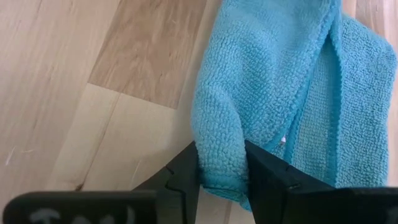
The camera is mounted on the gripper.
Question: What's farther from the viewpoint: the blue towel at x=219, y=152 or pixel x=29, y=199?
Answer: The blue towel at x=219, y=152.

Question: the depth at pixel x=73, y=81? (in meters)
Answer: 0.082 m.

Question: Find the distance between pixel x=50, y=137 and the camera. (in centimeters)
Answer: 7.6 cm.

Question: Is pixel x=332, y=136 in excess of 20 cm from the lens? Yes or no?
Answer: No.

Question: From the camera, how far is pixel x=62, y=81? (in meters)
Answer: 0.081 m.

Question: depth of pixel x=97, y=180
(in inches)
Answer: 3.1 in.

